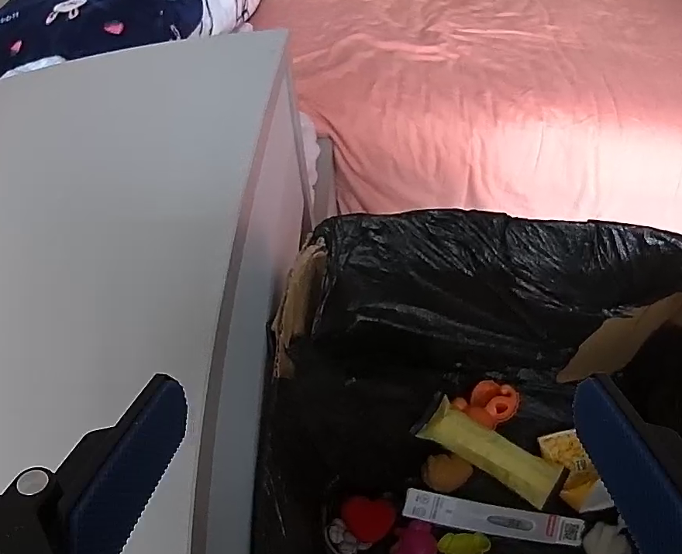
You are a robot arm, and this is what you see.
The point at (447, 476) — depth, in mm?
Close to 392 millimeters.
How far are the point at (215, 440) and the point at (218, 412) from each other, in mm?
~12 millimeters
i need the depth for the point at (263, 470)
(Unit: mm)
Approximately 234 millimeters.
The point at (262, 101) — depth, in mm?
I'd say 273 millimeters.
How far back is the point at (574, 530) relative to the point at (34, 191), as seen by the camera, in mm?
Roughly 102 millimeters farther from the camera.
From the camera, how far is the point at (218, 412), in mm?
The camera is 177 millimeters from the point at (218, 412).
